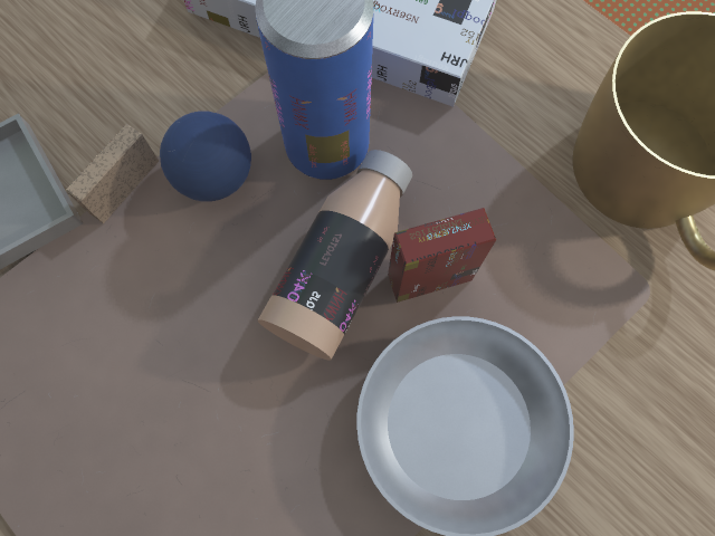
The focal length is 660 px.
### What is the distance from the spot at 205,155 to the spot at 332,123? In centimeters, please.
7 centimeters

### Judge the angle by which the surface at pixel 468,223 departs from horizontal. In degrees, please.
0°

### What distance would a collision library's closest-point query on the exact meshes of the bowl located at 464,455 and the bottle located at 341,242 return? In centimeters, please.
2 centimeters

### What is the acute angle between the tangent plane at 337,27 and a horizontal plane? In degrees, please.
0°

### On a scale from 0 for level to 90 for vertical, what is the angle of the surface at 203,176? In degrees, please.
53°

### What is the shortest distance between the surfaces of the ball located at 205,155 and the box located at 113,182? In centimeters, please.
1 centimeter

